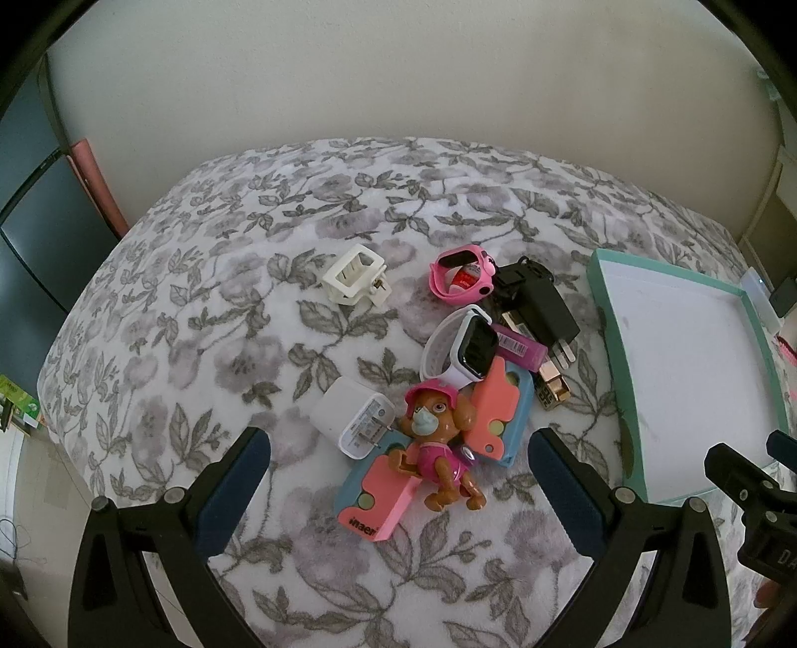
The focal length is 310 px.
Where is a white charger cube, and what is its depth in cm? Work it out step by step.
Pixel: (351, 416)
Endpoints: (333, 441), (373, 389)
Apparent size = √((373 - 333)² + (441 - 389)²) = 66 px
True size ≈ 4.0 cm
Depth = focal length · true size / apparent size = 310 · 4.0 / 66 = 18.8 cm
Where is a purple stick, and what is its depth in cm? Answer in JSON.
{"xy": [521, 345], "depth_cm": 20.0}
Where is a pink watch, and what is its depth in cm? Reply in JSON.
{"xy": [461, 272], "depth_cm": 25.5}
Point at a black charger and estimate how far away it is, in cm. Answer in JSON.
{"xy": [541, 302], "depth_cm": 20.6}
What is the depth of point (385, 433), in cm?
18.9
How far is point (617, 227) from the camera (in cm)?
29.1
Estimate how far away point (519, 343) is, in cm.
20.1
